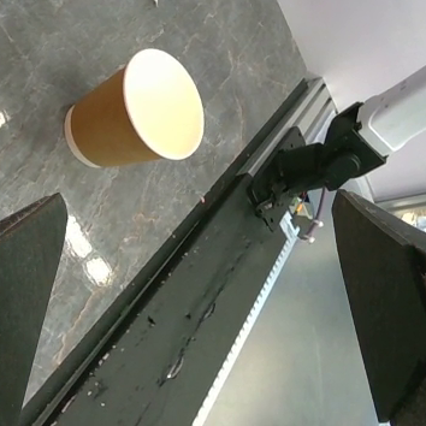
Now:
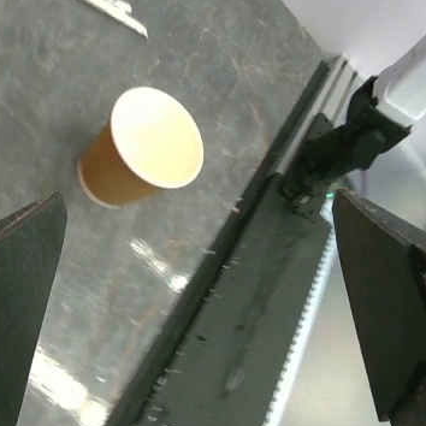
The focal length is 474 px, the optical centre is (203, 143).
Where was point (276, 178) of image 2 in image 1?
[245, 179]
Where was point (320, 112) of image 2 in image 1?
[295, 126]
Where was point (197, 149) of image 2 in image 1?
[198, 126]
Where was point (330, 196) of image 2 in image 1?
[292, 208]
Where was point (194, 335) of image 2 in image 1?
[145, 315]
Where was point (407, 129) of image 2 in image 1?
[383, 158]
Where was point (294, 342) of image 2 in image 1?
[235, 343]
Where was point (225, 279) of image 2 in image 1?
[183, 266]
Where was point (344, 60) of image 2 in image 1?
[323, 83]
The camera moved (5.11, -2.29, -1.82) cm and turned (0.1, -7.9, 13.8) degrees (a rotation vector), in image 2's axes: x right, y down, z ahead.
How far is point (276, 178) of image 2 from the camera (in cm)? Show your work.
Match in image 1: (245, 179)
Lens distortion: small
Corrected for the turn = (245, 179) rotated by (-0.1, 7.9, -13.8) degrees = (319, 161)
Disparity in x = 319 − 276 = 43 px
Pixels from centre = 319 − 203 = 116 px
Depth = (focal length × move right − pixels from centre × move ahead) / disparity = (474 × 5.11 − 116 × (-1.82)) / 43 = (2422.14 − (-211.12)) / 43 = 2633.26 / 43 = 61.2 cm
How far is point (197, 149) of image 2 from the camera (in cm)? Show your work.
Match in image 1: (198, 126)
Lens distortion: small
Corrected for the turn = (198, 126) rotated by (-0.1, 7.9, -13.8) degrees = (259, 121)
Disparity in x = 259 − 197 = 62 px
Pixels from centre = 259 − 203 = 56 px
Depth = (focal length × move right − pixels from centre × move ahead) / disparity = (474 × 5.11 − 56 × (-1.82)) / 62 = (2422.14 − (-101.92)) / 62 = 2524.06 / 62 = 40.7 cm
